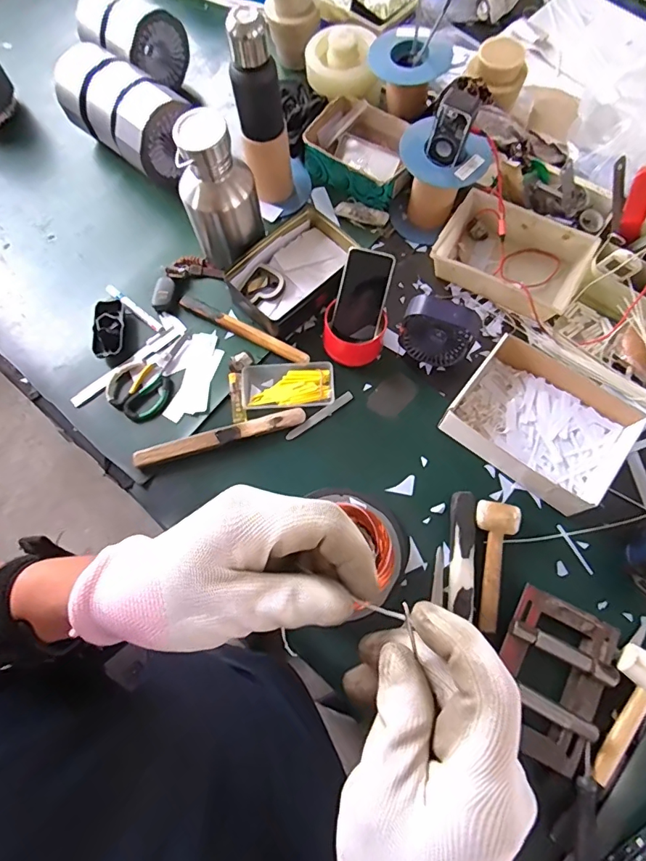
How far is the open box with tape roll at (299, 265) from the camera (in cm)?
82.6
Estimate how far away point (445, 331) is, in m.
0.72
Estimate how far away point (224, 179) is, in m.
0.71
